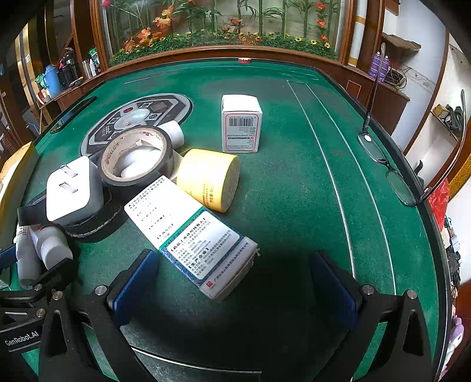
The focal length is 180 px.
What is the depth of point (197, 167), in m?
0.111
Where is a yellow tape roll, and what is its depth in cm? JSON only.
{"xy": [208, 175], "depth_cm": 10.8}
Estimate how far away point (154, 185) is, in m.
0.104
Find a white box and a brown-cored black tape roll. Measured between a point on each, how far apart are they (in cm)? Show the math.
White box: pixel (241, 110), depth ~ 13.6 cm
Brown-cored black tape roll: pixel (136, 137), depth ~ 12.3 cm
Difference across the image ~ 8.7 cm
Depth difference = 13.6 - 12.3 = 1.3 cm
Total distance = sqrt(difference across the image**2 + depth difference**2) = sqrt(8.7**2 + 1.3**2) = 8.8 cm
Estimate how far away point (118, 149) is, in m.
0.118
